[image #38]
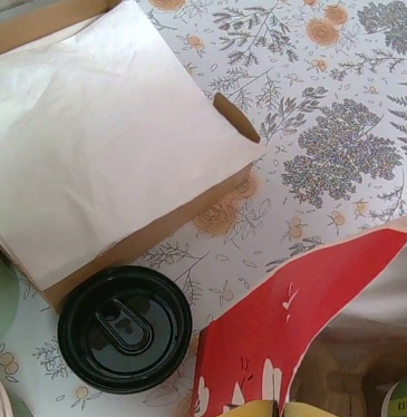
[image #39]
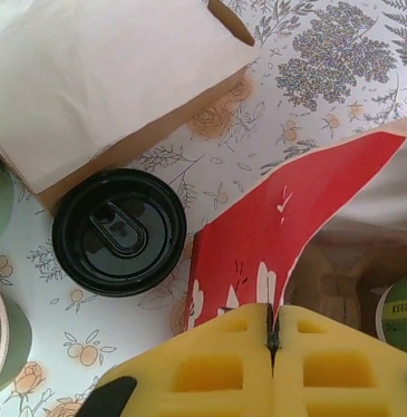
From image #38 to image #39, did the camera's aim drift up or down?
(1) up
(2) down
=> 2
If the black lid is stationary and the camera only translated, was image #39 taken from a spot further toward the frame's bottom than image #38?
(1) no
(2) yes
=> 2
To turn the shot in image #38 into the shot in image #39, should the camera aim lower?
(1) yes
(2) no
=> 1
